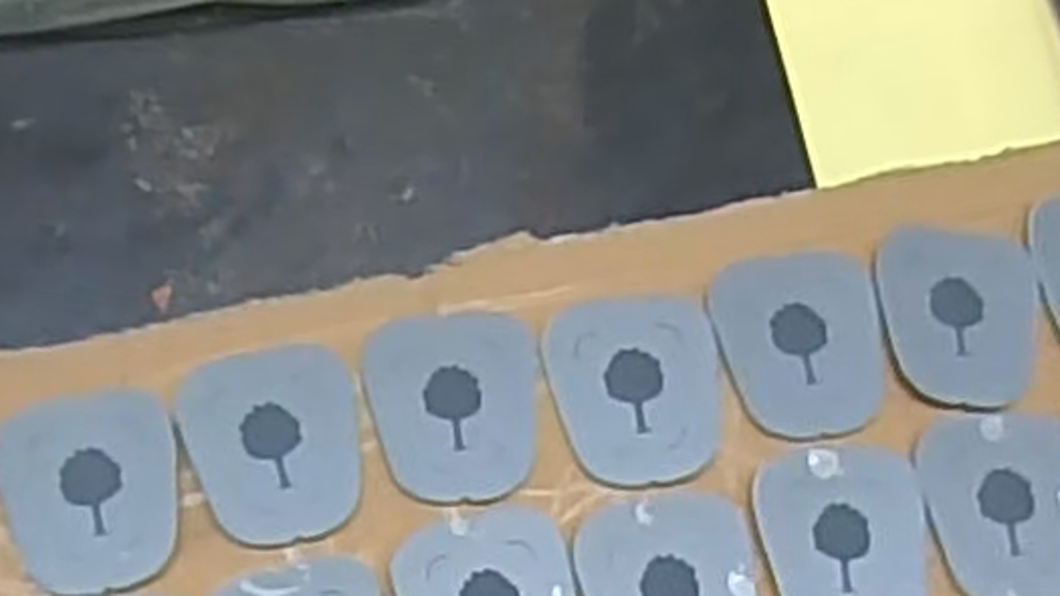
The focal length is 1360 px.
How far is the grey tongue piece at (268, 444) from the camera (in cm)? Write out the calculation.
Edges: (270, 347), (270, 546)
True span ≈ 3.9 cm
Apparent span = 546 − 347 = 199 px
Depth = focal length × true span / apparent span = 1360 × 3.9 / 199 = 26.7 cm
